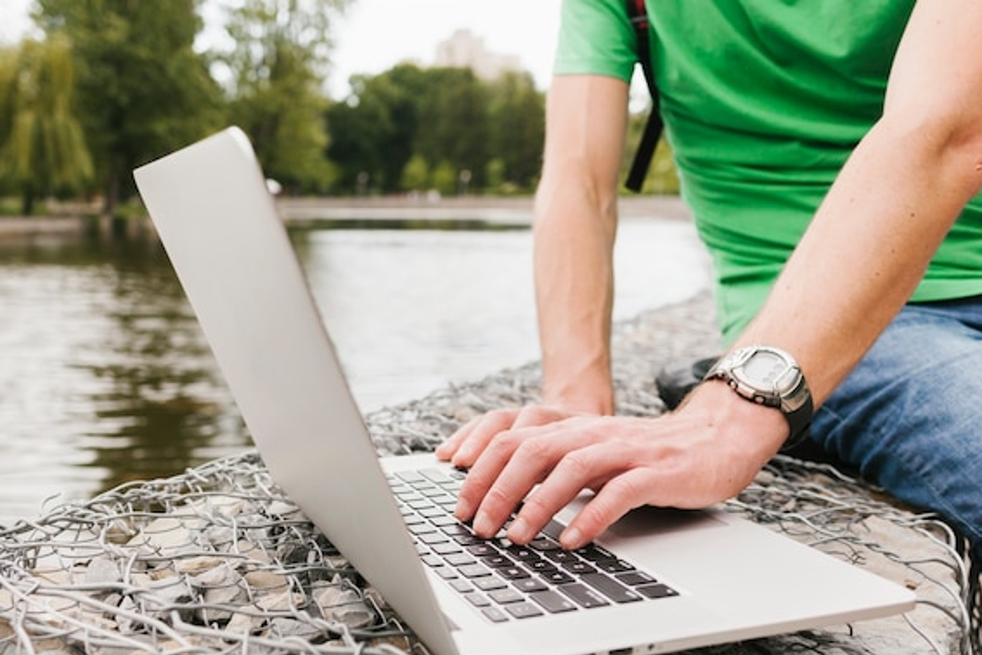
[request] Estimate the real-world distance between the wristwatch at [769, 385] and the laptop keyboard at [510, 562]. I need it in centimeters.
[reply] 18.6
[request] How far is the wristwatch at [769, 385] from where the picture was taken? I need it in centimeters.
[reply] 81.1
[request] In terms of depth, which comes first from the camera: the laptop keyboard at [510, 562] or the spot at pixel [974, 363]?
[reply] laptop keyboard at [510, 562]
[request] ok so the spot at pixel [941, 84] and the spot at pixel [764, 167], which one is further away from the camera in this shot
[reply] spot at pixel [764, 167]
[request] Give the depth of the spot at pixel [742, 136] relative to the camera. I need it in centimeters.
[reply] 109.0
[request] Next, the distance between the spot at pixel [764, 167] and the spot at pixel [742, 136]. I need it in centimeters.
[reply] 2.8
